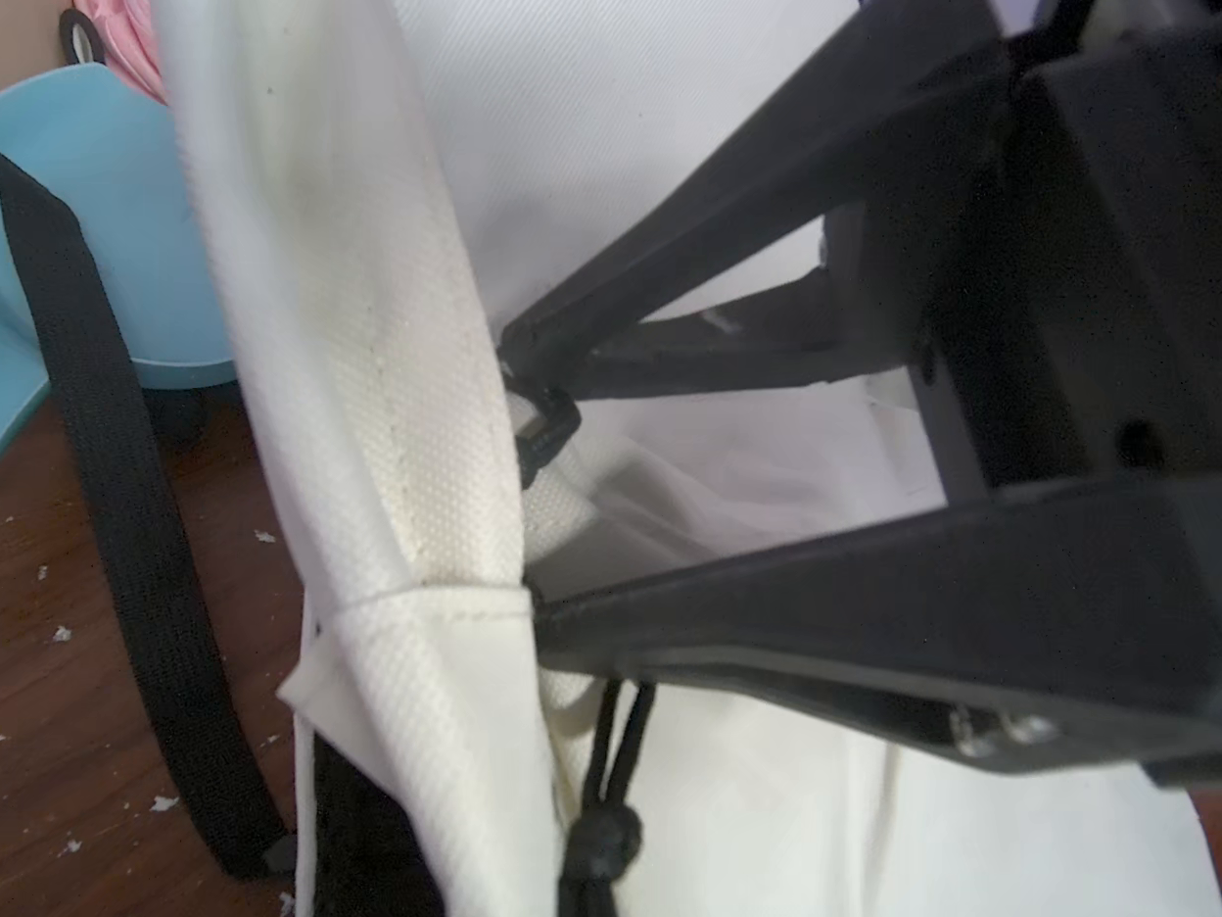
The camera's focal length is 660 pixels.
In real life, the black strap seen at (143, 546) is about 26 cm long.
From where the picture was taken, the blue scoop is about 27 cm away.
